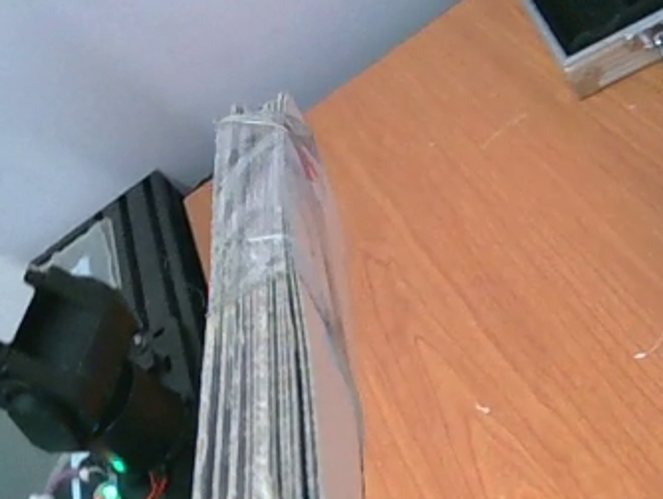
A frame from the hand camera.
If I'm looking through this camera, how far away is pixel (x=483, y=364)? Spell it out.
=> forty-three centimetres
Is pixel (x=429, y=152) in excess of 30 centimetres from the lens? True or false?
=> true
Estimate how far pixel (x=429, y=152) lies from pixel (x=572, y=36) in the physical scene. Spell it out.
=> twelve centimetres
